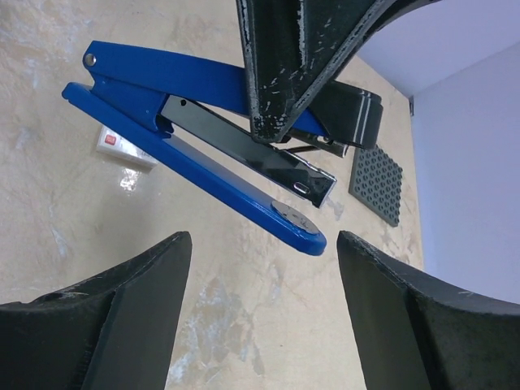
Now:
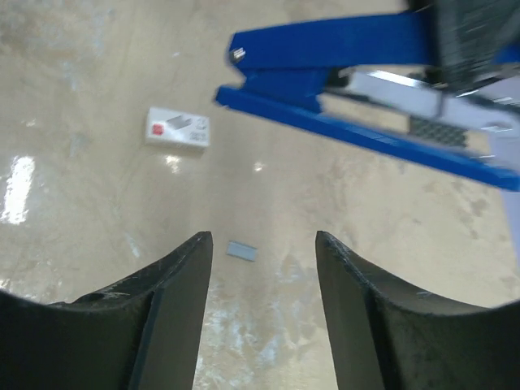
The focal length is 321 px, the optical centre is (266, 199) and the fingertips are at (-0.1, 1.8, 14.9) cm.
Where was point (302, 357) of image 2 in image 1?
[209, 379]
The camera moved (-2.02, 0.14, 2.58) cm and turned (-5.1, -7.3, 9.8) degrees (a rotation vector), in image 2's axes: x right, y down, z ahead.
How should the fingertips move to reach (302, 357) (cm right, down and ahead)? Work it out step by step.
In image 1: (209, 379)
Lens distortion: small
Without the rotation = (209, 379) rotated by (5.1, 7.3, -9.8) degrees = (279, 345)
Parallax in x = 279 - 302 = -23 px
Pixels from centre = 279 - 266 = 13 px
Depth = (focal length * move right - pixels from centre * move ahead) / parallax = (321 * (-2.02) - 13 * 2.58) / (-23) = (-648.42 - 33.54) / (-23) = -681.96 / (-23) = 29.7 cm
Right of the camera: about 3.4 cm
Down from the camera: about 14.8 cm
Offset = (right, down, depth) - fingertips = (3.4, 14.8, 29.7) - (-0.1, 1.8, 14.9) = (3.5, 13.0, 14.8) cm
Between the fingers? no
